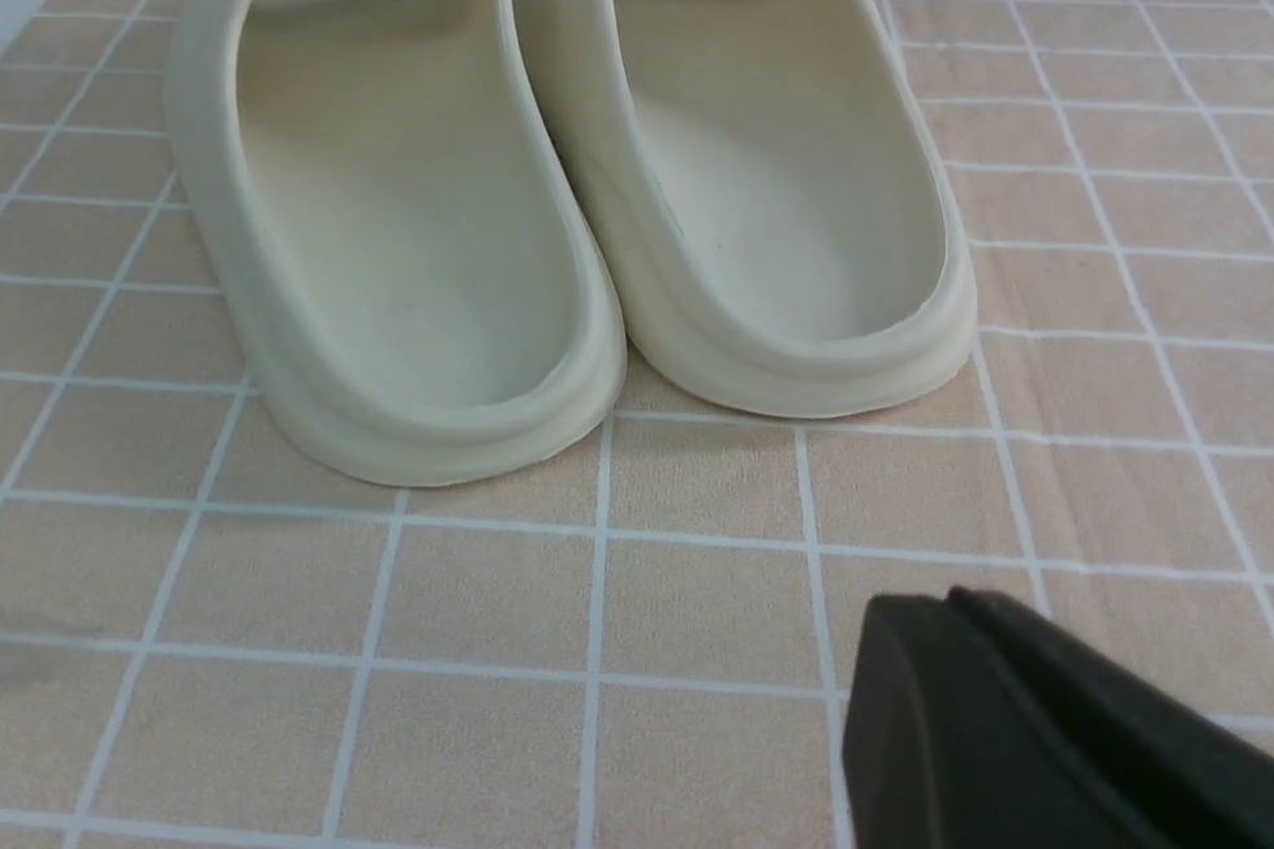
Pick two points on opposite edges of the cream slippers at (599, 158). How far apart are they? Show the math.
Real span: about 19.8 cm
Opposite edges: (199, 229), (913, 103)
Apparent span = sqrt((913 - 199)^2 + (229 - 103)^2) = 725 px
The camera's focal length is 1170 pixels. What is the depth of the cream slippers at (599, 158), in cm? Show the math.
Distance from the camera = focal length * real span / apparent span = 1170 * 19.8 / 725 = 32.0 cm
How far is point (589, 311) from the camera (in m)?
0.278
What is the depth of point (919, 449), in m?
0.288
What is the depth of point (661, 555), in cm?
26.8
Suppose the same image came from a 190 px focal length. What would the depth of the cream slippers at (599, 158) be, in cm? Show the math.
Distance from the camera = focal length * real span / apparent span = 190 * 19.8 / 725 = 5.2 cm
